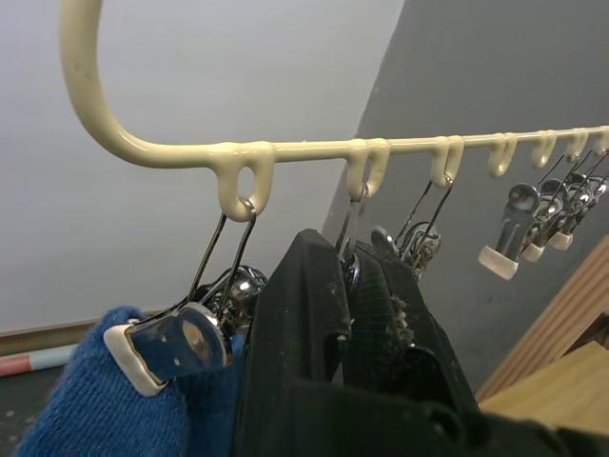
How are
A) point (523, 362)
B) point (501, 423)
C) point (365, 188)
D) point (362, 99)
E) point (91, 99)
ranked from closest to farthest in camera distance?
point (501, 423) → point (91, 99) → point (365, 188) → point (523, 362) → point (362, 99)

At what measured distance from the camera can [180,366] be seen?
0.282ft

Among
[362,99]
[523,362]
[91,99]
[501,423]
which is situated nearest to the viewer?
[501,423]

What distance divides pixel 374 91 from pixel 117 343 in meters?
0.937

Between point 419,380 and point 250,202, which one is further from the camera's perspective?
point 250,202

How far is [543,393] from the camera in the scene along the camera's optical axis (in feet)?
1.061

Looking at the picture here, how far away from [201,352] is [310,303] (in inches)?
1.41

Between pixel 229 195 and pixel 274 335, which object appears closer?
pixel 274 335

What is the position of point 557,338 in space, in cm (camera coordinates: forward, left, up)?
(43.9, -30.0, -13.2)

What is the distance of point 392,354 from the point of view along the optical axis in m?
0.065

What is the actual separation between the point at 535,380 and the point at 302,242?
0.356 metres

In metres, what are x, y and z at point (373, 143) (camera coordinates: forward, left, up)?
(0.102, -0.019, 0.023)

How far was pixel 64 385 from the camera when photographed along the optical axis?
0.098 meters

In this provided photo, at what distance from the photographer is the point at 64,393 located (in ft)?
0.318

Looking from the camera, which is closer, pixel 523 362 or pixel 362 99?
pixel 523 362

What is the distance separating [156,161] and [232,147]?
1.7cm

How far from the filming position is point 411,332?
0.067 meters

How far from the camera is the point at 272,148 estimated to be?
3.53 inches

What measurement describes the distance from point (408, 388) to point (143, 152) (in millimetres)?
70

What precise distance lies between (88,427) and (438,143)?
12.7 centimetres

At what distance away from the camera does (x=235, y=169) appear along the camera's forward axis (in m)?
0.087

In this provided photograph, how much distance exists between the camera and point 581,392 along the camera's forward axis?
321 millimetres

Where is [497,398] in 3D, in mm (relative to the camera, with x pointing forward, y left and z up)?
(325, -169, -150)
